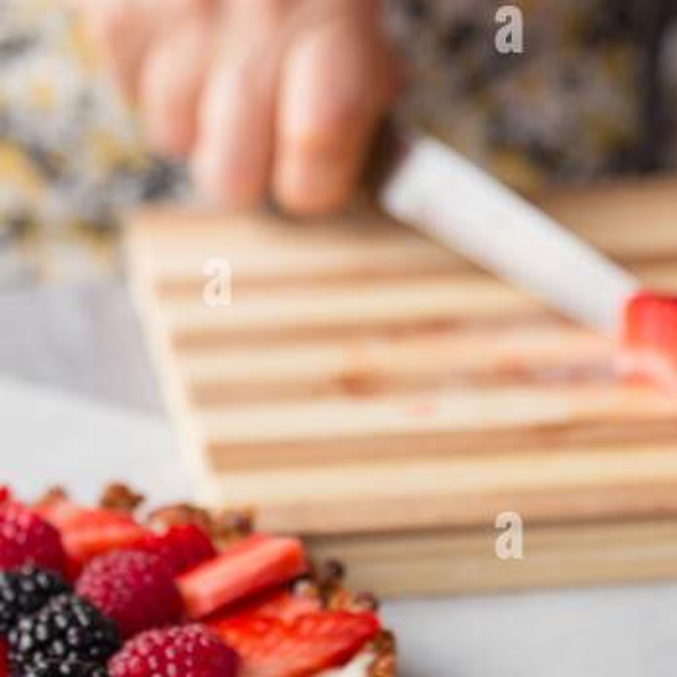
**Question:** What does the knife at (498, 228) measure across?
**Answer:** about 2.2 cm

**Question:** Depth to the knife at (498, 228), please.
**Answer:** about 108.7 cm

